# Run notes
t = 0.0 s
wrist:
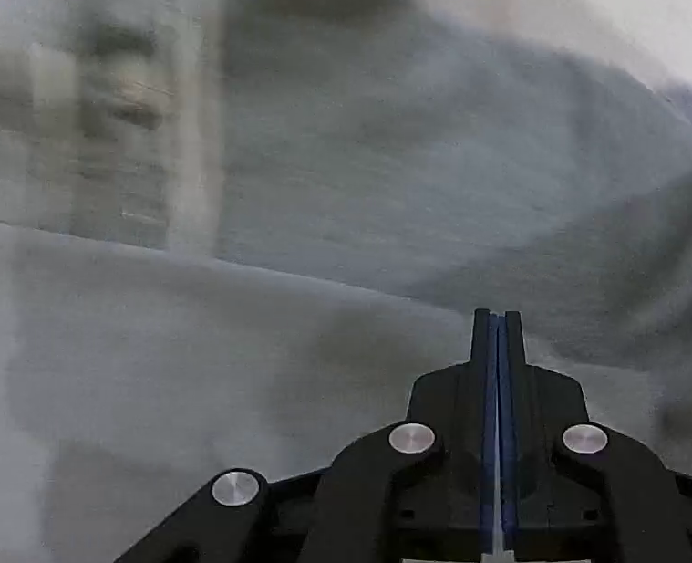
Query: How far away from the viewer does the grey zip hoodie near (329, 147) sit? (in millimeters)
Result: 208
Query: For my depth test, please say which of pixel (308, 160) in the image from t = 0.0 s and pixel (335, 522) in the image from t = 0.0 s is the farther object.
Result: pixel (308, 160) in the image from t = 0.0 s
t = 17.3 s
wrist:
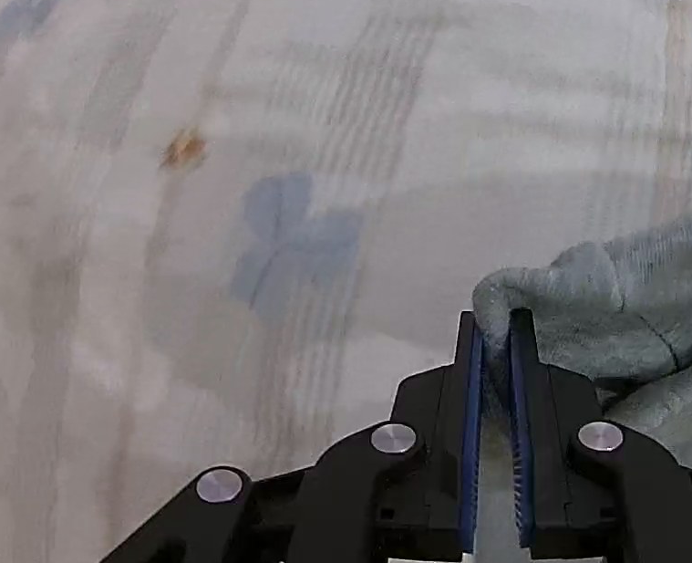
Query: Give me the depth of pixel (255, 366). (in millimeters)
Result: 335
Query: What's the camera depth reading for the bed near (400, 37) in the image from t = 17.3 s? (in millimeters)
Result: 340
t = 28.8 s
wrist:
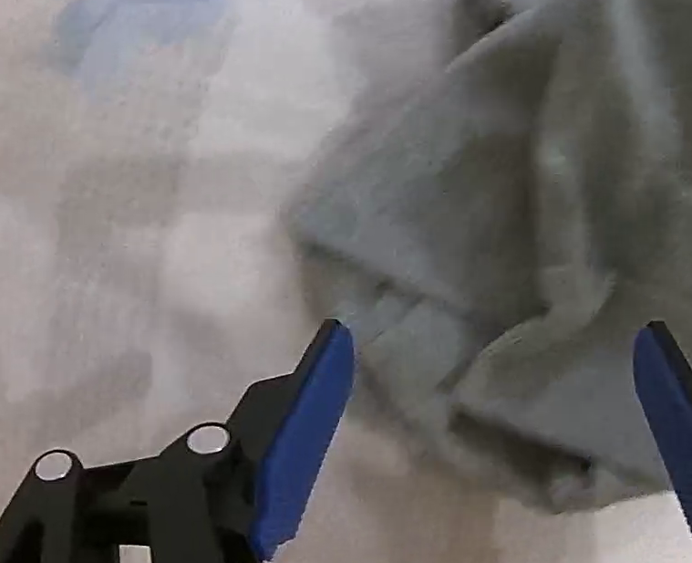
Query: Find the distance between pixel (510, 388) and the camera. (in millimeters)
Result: 244
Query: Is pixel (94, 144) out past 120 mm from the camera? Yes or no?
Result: yes
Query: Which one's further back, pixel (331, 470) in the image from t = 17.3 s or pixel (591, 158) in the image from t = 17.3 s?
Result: pixel (591, 158) in the image from t = 17.3 s
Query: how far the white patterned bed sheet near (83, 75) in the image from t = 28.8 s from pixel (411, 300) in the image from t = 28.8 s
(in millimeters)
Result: 194
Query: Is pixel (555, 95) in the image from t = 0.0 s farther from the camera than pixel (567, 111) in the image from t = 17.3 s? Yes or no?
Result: no
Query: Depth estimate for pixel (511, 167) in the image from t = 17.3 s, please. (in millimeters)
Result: 301
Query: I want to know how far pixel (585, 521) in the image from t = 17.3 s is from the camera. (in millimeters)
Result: 64
